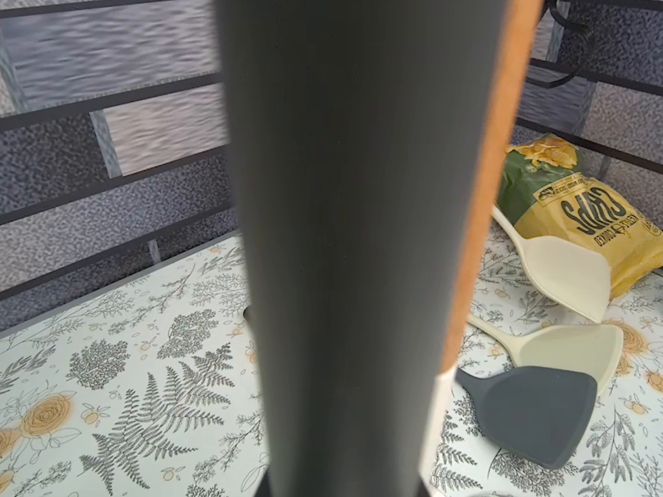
**Question:** Which way should I jog the tool to line it up with the spatula at (x=565, y=269), left or right?
**Answer:** Right.

**Question:** I need the approach-axis distance from the fingertips to the spatula at (x=565, y=269). Report lengths in centimeters. A rough figure will do.
**Answer:** Roughly 33 cm.

